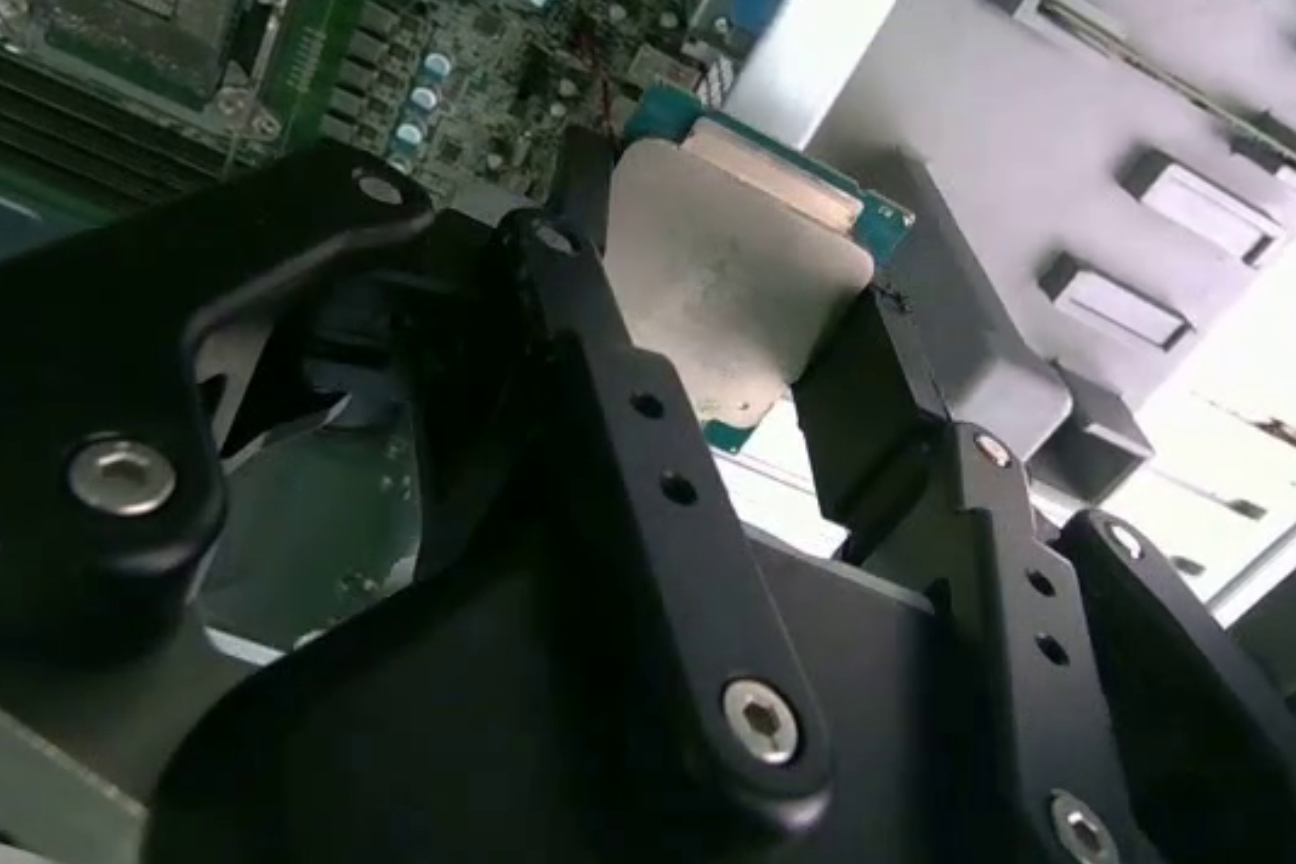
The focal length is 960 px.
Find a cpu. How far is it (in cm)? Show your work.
Position in the image: (724, 282)
Edges: (611, 179), (821, 337)
Size in pixels = sqrt((821 - 611)**2 + (337 - 179)**2) = 263 px
Actual size ~ 4.1 cm
Depth = focal length * actual size / size in pixels = 960 * 4.1 / 263 = 15.0 cm
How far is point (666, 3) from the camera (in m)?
0.302
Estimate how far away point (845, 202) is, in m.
0.140
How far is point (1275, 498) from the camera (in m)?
0.429
